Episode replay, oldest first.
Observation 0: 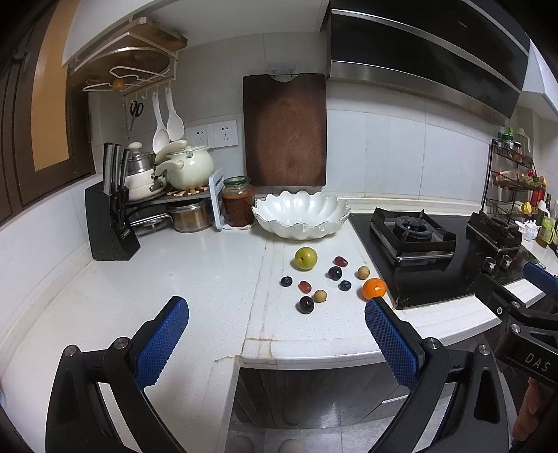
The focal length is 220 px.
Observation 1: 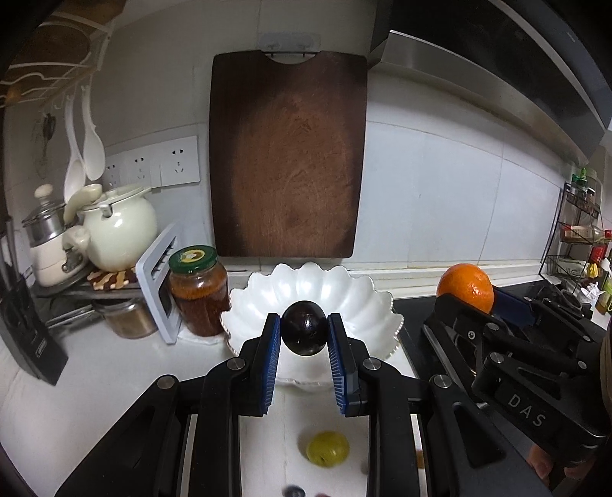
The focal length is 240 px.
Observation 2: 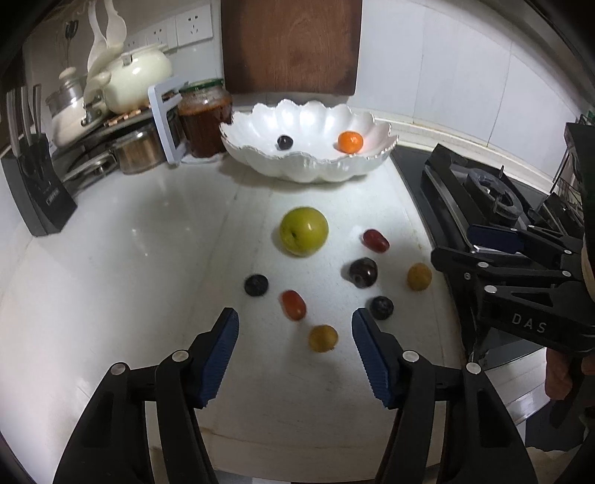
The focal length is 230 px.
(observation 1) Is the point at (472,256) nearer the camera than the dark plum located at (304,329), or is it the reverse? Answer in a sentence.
The dark plum located at (304,329) sits closer.
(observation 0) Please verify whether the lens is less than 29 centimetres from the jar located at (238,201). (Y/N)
N
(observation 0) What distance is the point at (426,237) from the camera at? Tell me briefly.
Around 46.6 centimetres.
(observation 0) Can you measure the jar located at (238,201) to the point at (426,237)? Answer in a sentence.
I'd say 53.6 centimetres.
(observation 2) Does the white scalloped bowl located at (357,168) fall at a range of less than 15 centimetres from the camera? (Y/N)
N
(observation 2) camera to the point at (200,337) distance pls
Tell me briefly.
Roughly 8.4 centimetres.
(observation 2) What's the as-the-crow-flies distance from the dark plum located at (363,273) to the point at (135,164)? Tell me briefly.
Around 45.9 centimetres, point to point.
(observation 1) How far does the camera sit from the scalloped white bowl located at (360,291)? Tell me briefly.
Depth: 44.6 centimetres.
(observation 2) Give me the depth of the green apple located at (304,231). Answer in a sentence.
The depth is 20.8 centimetres.
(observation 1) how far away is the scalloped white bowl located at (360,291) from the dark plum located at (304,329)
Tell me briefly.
Looks like 35.1 centimetres.
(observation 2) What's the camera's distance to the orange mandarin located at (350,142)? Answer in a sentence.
I'd say 34.8 centimetres.
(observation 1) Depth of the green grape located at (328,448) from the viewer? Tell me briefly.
19.0 centimetres from the camera.
